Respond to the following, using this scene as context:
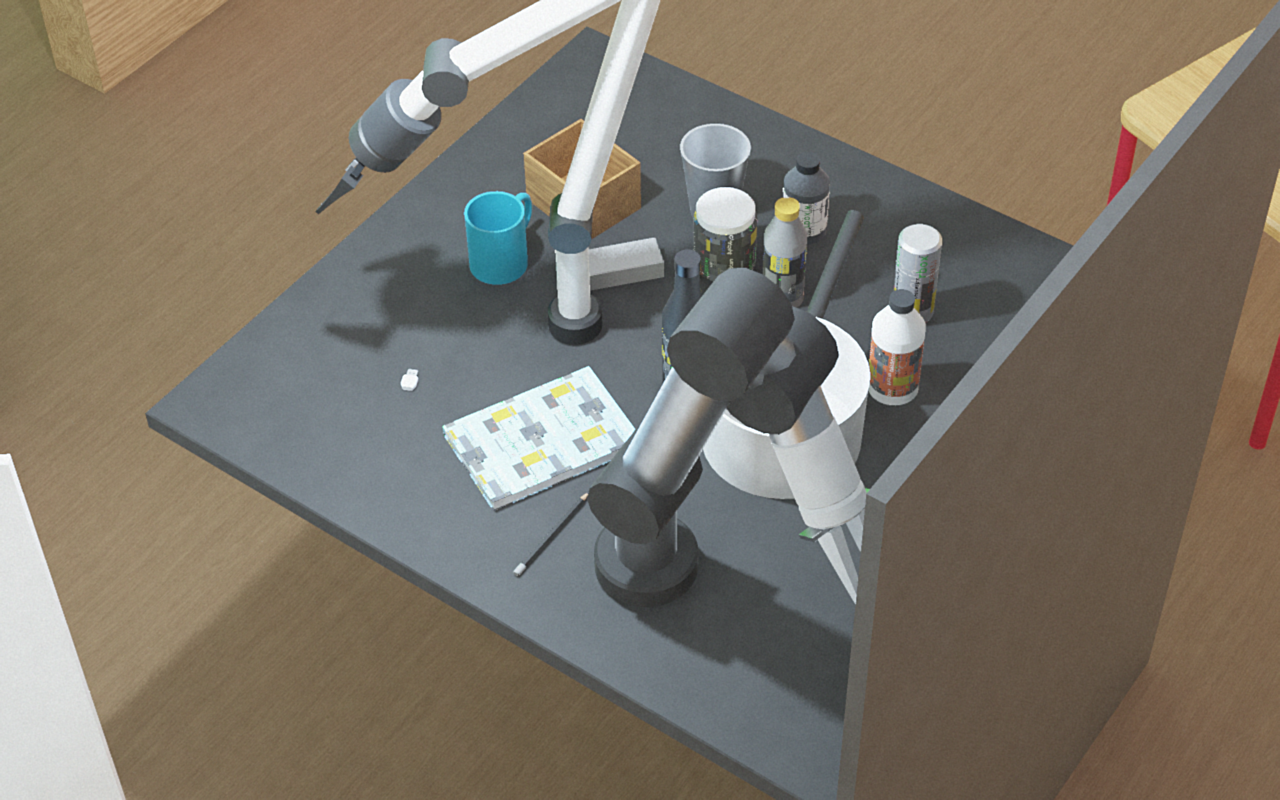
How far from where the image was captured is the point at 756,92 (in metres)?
4.35

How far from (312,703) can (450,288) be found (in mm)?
814

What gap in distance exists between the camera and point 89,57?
4316mm

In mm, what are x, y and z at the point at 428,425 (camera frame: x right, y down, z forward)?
(-259, 31, 2780)

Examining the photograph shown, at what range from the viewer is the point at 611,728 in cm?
338.9

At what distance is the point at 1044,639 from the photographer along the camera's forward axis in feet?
9.06

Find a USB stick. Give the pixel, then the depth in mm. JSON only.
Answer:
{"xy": [410, 380], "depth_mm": 2816}

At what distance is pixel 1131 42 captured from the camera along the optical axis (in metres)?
4.44

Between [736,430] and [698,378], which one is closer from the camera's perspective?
[698,378]

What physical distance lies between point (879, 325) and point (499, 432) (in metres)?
0.47

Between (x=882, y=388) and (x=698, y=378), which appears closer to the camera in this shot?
(x=698, y=378)

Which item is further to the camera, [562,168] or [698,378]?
[562,168]

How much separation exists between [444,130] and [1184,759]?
1830 mm

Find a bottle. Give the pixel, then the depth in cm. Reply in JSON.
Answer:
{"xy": [896, 350], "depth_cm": 272.0}

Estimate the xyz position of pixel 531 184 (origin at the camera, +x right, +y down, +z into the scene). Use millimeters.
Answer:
(-144, -286, 3016)

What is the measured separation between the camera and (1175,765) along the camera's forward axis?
3.33 meters

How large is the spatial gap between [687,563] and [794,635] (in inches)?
5.76

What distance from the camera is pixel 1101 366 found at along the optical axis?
2402mm

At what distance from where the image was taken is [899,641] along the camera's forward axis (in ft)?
7.25
